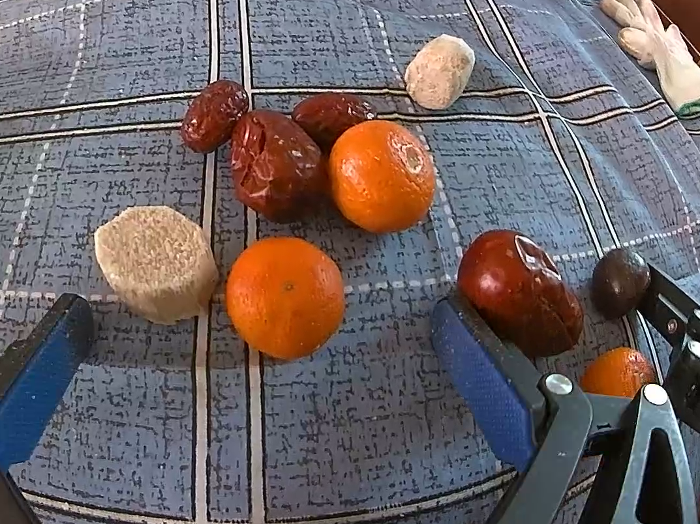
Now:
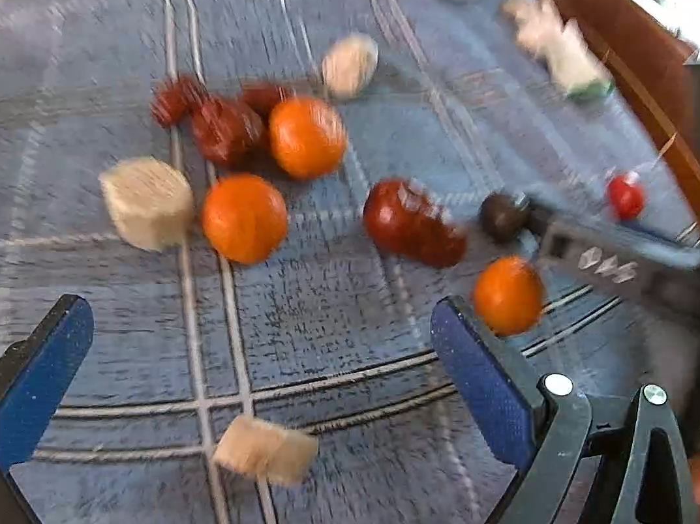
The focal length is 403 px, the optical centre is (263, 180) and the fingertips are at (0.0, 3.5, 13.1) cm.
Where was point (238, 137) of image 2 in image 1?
[283, 180]
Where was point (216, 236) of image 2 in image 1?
[240, 322]
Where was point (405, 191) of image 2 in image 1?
[515, 247]
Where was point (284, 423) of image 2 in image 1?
out of view
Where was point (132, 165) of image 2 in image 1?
[139, 217]
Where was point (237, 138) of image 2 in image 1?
[282, 181]
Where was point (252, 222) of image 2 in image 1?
[286, 311]
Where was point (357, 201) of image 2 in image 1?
[443, 263]
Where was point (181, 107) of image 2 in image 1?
[217, 130]
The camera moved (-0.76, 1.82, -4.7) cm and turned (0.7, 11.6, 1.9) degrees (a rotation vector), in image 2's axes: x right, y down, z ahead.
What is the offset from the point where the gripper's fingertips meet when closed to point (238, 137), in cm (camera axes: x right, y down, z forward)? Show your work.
Match in image 1: (283, 180)
Lens distortion: small
With the camera's turn undone = (283, 180) rotated by (-0.7, -11.6, -1.9) degrees = (201, 186)
Shift in y = 186 − 137 = 49 px
Pixels from centre = 186 − 180 = 6 px
Depth = (focal length × move down − pixels from centre × move ahead) ÷ shift = (403 × 1.82 − 6 × (-4.7)) ÷ 49 = (733.46 − (-28.2)) ÷ 49 = 761.66 ÷ 49 = 15.5 cm
Right of the camera = (x − centre x) × depth ÷ focal length = (238 − 263) × 15.5 ÷ 403 = -1.0 cm
Down from the camera = (y − centre y) × depth ÷ focal length = (137 − 180) × 15.5 ÷ 403 = -1.7 cm
Offset = (right, down, depth) − fingertips = (-1.0, -1.7, 15.5) − (0.0, 3.5, 13.1) = (-1.0, -5.2, 2.4) cm
If I closed now, would that point be between the fingertips? no
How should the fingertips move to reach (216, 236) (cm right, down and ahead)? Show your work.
Match in image 1: (240, 322)
Lens distortion: small
With the camera's turn undone = (240, 322) rotated by (-0.7, -11.6, -1.9) degrees = (161, 334)
Shift in y = 334 − 236 = 98 px
Pixels from centre = 334 − 180 = 154 px
Depth = (focal length × move down − pixels from centre × move ahead) ÷ shift = (403 × 1.82 − 154 × (-4.7)) ÷ 98 = (733.46 − (-723.8)) ÷ 98 = 1457.26 ÷ 98 = 14.9 cm
Right of the camera = (x − centre x) × depth ÷ focal length = (216 − 263) × 14.9 ÷ 403 = -1.7 cm
Down from the camera = (y − centre y) × depth ÷ focal length = (236 − 180) × 14.9 ÷ 403 = 2.1 cm
Offset = (right, down, depth) − fingertips = (-1.7, 2.1, 14.9) − (0.0, 3.5, 13.1) = (-1.7, -1.4, 1.8) cm
If I closed now, would that point be between the fingertips? no
